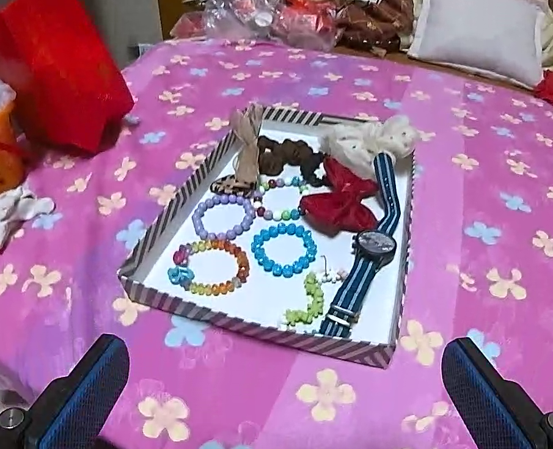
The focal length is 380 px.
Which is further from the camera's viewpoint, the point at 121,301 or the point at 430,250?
the point at 430,250

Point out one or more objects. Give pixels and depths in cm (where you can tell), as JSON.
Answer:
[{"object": "blue bead bracelet", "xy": [283, 248]}, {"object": "striped tray", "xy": [143, 247], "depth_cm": 32.4}, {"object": "striped-band watch", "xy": [372, 244]}, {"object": "purple bracelet", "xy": [223, 220]}, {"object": "rainbow bracelet", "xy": [212, 267]}, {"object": "pink flowered cloth", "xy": [534, 231], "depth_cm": 36.8}]

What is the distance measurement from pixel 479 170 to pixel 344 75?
380 mm

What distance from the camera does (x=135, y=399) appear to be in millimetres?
246

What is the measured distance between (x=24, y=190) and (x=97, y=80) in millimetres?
180

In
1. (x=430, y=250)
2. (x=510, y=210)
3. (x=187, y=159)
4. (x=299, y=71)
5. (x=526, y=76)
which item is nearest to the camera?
(x=430, y=250)

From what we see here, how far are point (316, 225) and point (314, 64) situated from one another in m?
0.53

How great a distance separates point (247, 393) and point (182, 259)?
0.15 m

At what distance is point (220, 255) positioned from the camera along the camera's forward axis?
352 mm

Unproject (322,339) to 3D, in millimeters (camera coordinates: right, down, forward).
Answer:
(33, 82, 258)

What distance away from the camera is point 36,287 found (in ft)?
1.07

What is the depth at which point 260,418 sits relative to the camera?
0.24 m

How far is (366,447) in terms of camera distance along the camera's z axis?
21.6cm

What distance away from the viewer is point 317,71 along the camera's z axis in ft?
2.43

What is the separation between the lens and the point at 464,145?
1.682 ft

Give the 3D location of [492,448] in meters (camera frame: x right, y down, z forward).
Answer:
(0.054, 0.056, 0.070)

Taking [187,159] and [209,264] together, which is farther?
[187,159]

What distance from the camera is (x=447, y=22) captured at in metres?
0.90
